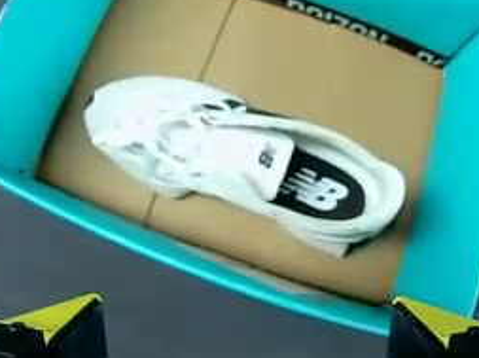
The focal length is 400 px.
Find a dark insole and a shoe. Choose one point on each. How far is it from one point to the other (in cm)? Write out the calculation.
Dark insole: pixel (319, 190), depth ≈ 34.0 cm
Shoe: pixel (184, 137), depth ≈ 31.3 cm
Offset across the image ≈ 11.9 cm
Depth offset = 34.0 - 31.3 = 2.7 cm
Total distance = √(offset across the image² + depth offset²) = √(11.9² + 2.7²) = 12.2 cm
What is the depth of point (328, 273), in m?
0.37
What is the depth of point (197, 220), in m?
0.38
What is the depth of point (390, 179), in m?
0.28
